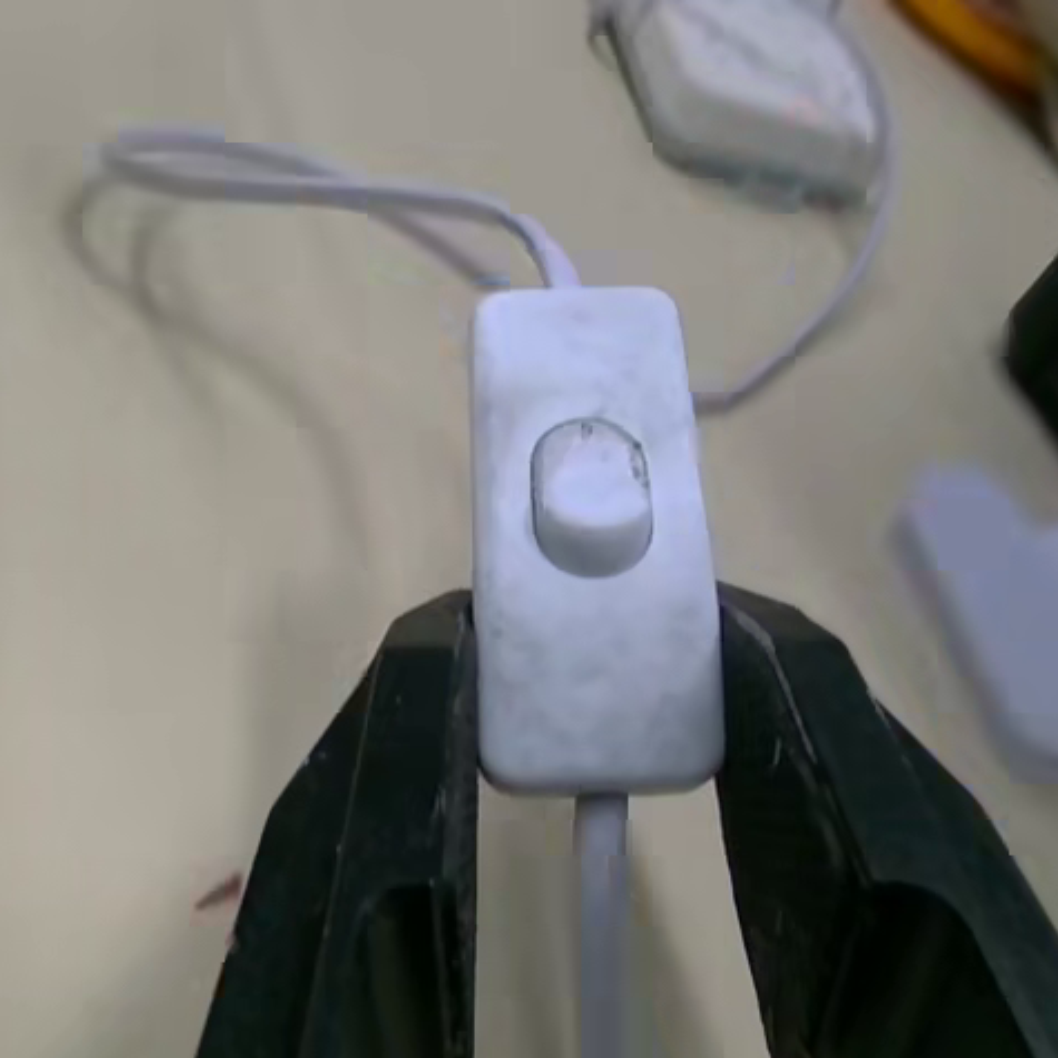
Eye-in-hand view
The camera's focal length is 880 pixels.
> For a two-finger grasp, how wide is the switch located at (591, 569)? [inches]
0.4 inches.
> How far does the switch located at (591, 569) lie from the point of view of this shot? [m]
0.086 meters.
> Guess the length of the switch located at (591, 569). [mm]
16 millimeters.
